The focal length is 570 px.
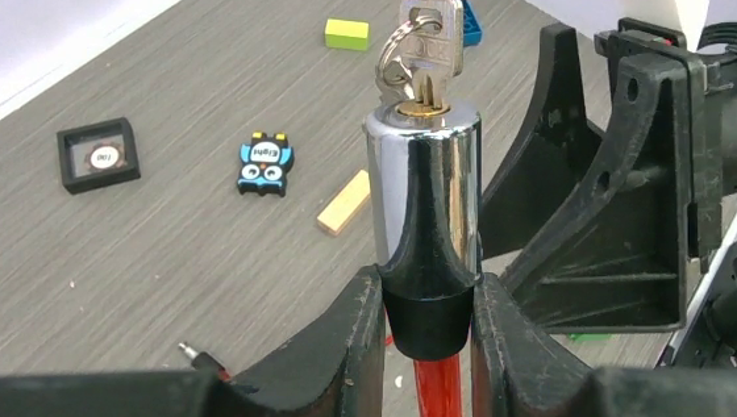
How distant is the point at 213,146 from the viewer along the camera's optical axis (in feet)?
2.12

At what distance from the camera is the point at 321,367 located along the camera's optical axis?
0.269ft

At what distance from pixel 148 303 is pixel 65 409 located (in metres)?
0.56

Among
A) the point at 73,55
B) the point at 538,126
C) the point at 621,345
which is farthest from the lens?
the point at 73,55

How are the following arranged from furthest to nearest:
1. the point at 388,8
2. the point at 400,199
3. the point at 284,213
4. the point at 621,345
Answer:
1. the point at 388,8
2. the point at 284,213
3. the point at 621,345
4. the point at 400,199

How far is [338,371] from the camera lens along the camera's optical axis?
0.08 meters

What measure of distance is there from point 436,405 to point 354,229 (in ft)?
1.48

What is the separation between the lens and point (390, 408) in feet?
1.69

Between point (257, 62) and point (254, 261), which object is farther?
point (257, 62)

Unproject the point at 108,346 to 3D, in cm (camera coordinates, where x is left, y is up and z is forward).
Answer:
(23.3, -12.5, 54.1)

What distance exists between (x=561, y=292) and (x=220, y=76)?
574 mm

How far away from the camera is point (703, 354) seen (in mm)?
526

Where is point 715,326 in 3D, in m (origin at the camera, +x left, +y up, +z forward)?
(-0.345, -0.118, 0.529)

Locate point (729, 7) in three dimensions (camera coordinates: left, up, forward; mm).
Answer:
(-421, 236, 616)

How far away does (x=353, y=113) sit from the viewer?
0.67 m

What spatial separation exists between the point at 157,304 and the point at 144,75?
28.5 centimetres

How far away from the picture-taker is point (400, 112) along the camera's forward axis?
4.67 inches

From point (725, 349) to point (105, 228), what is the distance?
2.064 ft

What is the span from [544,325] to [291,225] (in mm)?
413

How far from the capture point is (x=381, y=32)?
28.91 inches

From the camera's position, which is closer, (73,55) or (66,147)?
(66,147)

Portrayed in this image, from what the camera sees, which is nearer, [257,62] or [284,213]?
[284,213]

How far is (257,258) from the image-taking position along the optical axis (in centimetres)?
58.3
